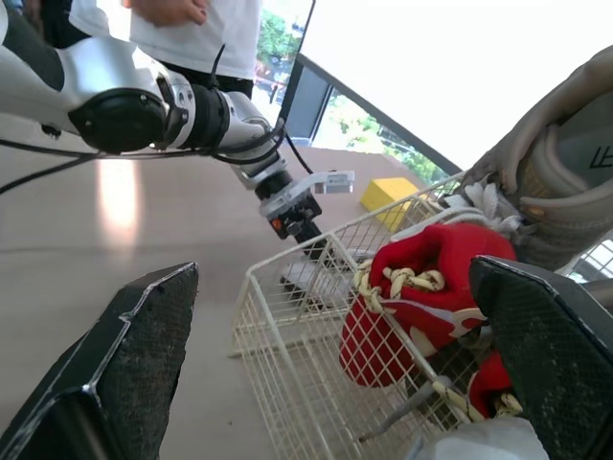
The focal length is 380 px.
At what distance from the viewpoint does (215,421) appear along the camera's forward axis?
0.300 m

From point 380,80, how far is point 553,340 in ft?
3.909

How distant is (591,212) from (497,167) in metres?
0.062

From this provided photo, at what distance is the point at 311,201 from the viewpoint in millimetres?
436

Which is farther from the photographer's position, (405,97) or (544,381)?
(405,97)

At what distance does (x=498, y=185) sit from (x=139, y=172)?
18.45 inches

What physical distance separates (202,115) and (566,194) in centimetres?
28.8

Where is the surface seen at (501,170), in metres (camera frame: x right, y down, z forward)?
(0.123, -0.038, 0.234)

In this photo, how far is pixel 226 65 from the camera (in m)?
0.901

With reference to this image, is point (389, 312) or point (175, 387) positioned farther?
point (389, 312)

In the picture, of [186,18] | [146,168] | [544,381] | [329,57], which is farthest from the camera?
[329,57]

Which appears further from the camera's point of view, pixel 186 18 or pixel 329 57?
pixel 329 57

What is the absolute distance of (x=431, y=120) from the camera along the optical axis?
41.17 inches

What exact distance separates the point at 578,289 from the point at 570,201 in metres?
0.159

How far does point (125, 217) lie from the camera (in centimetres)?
45.5

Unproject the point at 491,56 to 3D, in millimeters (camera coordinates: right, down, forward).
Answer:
(447, -420, 889)

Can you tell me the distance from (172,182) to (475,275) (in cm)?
50.6

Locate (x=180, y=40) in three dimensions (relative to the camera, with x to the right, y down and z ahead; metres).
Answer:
(-0.291, -0.441, 0.861)

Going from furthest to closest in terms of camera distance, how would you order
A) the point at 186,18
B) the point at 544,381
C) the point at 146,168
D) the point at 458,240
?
the point at 186,18
the point at 146,168
the point at 458,240
the point at 544,381

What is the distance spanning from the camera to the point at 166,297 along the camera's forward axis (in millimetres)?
82

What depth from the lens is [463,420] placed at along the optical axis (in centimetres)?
20.4

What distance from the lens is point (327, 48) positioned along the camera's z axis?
50.81 inches

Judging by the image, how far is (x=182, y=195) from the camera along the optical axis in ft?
1.717
